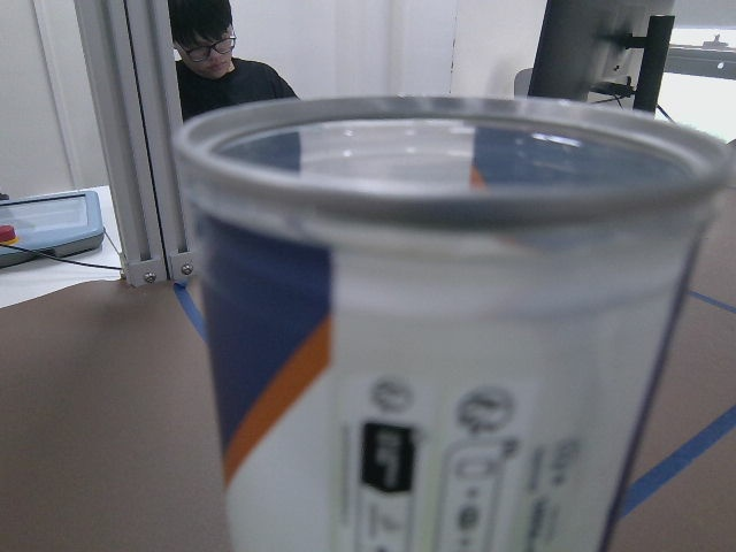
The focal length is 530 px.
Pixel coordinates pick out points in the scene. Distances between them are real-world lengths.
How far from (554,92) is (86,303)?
78.0 cm

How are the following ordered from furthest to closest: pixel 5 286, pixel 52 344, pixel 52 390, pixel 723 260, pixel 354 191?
1. pixel 5 286
2. pixel 723 260
3. pixel 52 344
4. pixel 52 390
5. pixel 354 191

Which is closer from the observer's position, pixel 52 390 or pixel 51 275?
pixel 52 390

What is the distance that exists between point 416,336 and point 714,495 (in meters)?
0.245

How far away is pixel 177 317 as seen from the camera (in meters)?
0.436

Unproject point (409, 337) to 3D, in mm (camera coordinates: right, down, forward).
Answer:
(11, 16, 143)

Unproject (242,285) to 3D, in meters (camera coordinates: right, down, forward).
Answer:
(-0.037, 0.002, 0.155)

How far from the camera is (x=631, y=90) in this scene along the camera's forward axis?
1.081m

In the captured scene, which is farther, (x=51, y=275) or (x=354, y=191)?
(x=51, y=275)

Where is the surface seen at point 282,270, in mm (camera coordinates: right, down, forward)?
(-24, -2, 146)

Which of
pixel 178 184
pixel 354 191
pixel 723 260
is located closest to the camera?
pixel 354 191

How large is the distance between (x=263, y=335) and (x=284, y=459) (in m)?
0.038

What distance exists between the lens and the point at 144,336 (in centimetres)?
41.1

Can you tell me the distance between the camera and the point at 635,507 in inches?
10.87

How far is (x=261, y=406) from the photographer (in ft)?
0.530

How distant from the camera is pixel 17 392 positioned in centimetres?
34.9

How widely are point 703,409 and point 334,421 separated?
1.003 feet

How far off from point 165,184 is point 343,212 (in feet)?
1.179

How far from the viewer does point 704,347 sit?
410 millimetres

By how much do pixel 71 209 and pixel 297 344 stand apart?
2.855 ft

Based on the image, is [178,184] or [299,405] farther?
[178,184]

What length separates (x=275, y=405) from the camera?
15.7cm

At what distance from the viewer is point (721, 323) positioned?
44.4 cm
